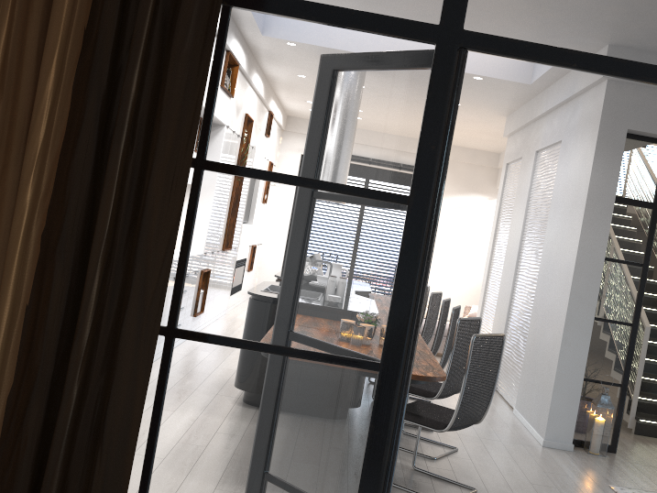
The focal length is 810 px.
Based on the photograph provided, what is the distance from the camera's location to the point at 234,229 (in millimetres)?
2471

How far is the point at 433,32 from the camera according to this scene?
2.43 m

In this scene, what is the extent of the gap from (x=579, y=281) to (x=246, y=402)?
472 centimetres

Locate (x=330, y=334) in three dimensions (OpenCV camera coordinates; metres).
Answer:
(0.01, 0.27, 2.47)

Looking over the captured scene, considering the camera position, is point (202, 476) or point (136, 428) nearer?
point (136, 428)

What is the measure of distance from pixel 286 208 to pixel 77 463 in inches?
35.8

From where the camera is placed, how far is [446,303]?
748 centimetres

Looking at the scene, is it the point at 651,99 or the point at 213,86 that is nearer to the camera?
the point at 213,86

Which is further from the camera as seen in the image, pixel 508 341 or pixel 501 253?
pixel 501 253

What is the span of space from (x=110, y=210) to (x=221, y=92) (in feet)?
1.86

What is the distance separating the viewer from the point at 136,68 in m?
2.10

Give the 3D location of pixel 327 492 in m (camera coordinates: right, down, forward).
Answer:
(0.00, 0.75, 2.48)

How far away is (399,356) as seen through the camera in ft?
8.05

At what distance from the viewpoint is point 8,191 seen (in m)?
2.18

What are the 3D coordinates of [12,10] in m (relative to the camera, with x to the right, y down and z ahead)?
(-0.83, -0.62, 2.18)

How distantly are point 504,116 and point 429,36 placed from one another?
872cm

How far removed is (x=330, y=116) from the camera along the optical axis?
2.45 metres

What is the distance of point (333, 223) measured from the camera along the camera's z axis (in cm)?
246

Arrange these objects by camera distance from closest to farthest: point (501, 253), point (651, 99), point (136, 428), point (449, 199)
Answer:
point (136, 428), point (651, 99), point (501, 253), point (449, 199)

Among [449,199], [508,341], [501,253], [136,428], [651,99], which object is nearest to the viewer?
[136,428]

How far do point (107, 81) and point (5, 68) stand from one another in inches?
11.0

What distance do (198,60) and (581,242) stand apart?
511 cm

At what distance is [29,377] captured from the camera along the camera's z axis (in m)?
2.17
